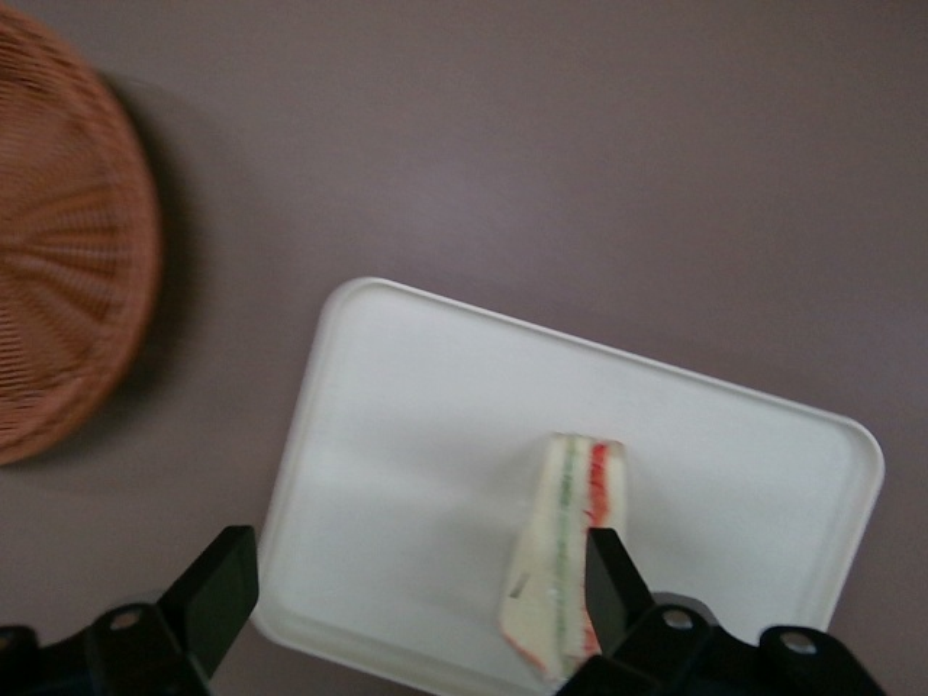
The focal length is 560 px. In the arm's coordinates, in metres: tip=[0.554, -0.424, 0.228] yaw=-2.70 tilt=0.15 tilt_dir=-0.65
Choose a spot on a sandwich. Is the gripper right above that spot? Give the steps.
Sandwich: at (558, 551)
Going straight down, the gripper lands at: (470, 421)
Error right in the image ≈ 0.054 m
Error up in the image ≈ -0.069 m
Image right, in the arm's axes = (cos(yaw), sin(yaw)) = (cos(-2.70), sin(-2.70)) = (-0.904, -0.427)
Image up, in the arm's axes = (-sin(yaw), cos(yaw)) = (0.427, -0.904)
Move = error right · image right + error up · image up = 0.054 · (-0.904, -0.427) + (-0.069) · (0.427, -0.904) = (-0.078, 0.039) m
Goal = tip + move = (0.554, -0.424) + (-0.078, 0.039) = (0.476, -0.385) m
Distance to move = √((-0.078)² + 0.039²) = 0.087 m
Lined up (within 0.02 m)? 0.087 ≥ 0.02, so no
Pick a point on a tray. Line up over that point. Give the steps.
Tray: at (437, 421)
Going straight down, the gripper lands at: (470, 421)
Error right in the image ≈ -0.023 m
Error up in the image ≈ 0.000 m
Image right, in the arm's axes = (cos(yaw), sin(yaw)) = (cos(-2.70), sin(-2.70)) = (-0.904, -0.427)
Image up, in the arm's axes = (-sin(yaw), cos(yaw)) = (0.427, -0.904)
Move = error right · image right + error up · image up = -0.023 · (-0.904, -0.427) + 0.000 · (0.427, -0.904) = (0.021, 0.010) m
Goal = tip + move = (0.554, -0.424) + (0.021, 0.010) = (0.575, -0.414) m
Distance to move = √(0.021² + 0.010²) = 0.023 m
Already lined up (within 0.02 m)? 0.023 ≥ 0.02, so no
